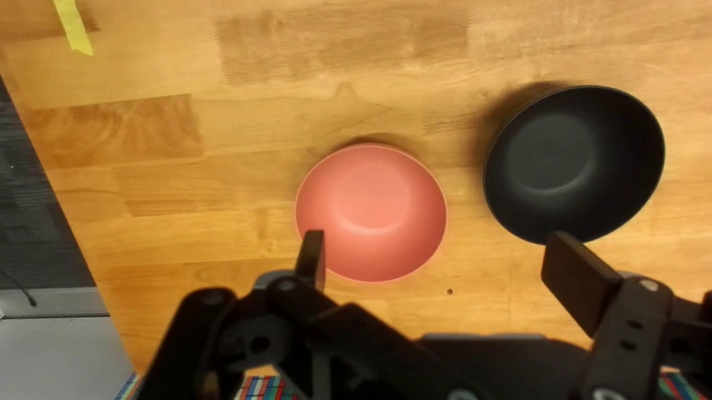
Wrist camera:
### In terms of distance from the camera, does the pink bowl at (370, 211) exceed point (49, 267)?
No.

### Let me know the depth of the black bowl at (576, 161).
479 mm.

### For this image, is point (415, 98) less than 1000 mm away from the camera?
Yes.

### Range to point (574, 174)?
485 mm.

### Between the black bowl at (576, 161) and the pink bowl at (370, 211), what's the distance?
251 mm.

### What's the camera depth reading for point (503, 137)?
470 mm.

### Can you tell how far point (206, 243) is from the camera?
573 mm.

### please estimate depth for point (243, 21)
449 mm.

